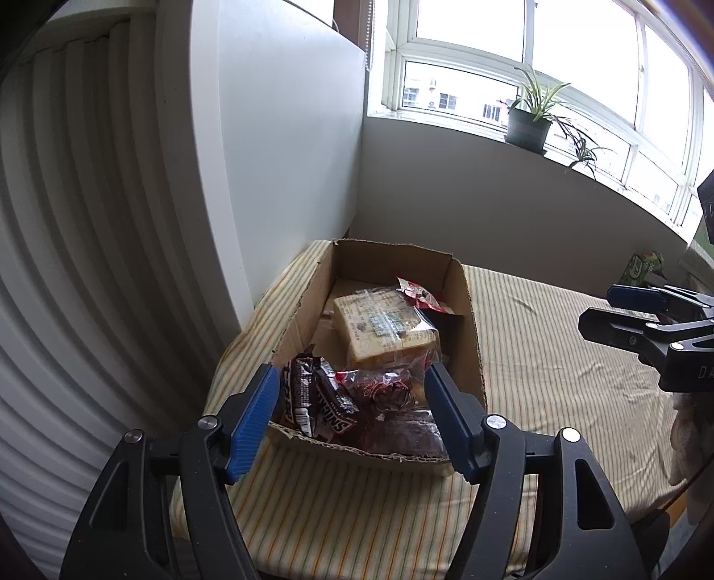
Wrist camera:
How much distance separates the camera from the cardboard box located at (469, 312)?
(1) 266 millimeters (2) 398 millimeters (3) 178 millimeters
1
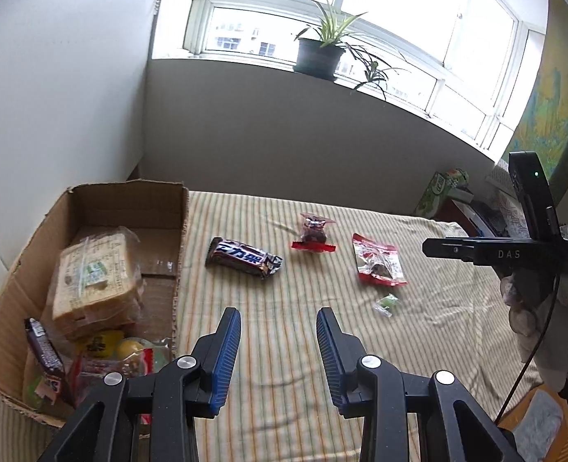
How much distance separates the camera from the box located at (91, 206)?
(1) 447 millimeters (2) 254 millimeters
2
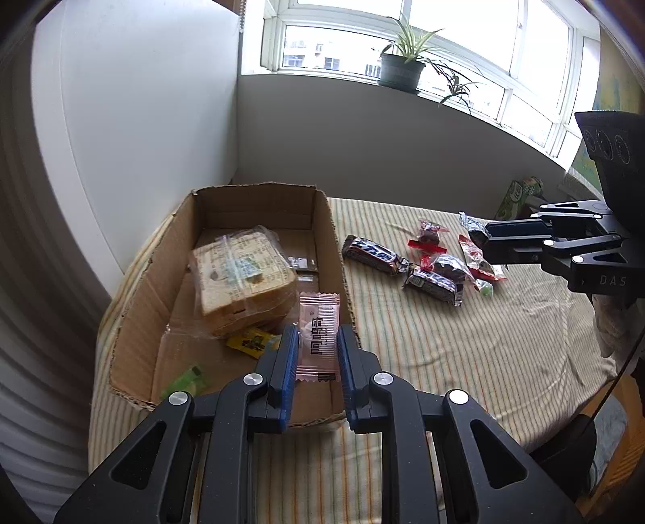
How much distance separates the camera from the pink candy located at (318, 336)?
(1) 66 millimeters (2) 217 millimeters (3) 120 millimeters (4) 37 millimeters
3
